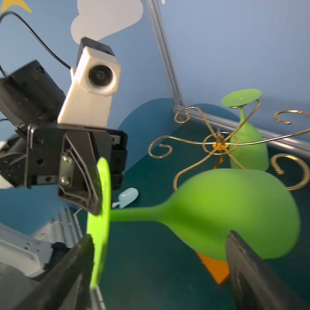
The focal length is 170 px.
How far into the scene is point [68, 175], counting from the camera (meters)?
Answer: 0.165 m.
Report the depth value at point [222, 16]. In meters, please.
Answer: 0.503 m.
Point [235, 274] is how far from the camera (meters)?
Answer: 0.089 m.
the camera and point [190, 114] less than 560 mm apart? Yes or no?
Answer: No.
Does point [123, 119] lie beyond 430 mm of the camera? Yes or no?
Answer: Yes.
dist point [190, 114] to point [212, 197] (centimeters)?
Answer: 76.7 cm.
